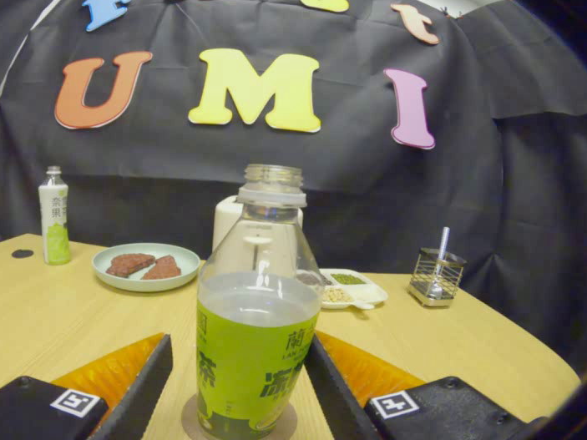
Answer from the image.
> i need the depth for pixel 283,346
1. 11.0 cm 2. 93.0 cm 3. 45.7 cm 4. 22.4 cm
1
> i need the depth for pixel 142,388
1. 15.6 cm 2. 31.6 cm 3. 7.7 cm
3
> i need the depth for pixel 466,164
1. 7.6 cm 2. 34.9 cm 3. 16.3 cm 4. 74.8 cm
4
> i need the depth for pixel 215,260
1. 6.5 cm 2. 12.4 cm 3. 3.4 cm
2
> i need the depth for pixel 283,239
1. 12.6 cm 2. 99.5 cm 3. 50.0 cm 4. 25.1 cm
1
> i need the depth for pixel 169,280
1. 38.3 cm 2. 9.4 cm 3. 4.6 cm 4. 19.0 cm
1
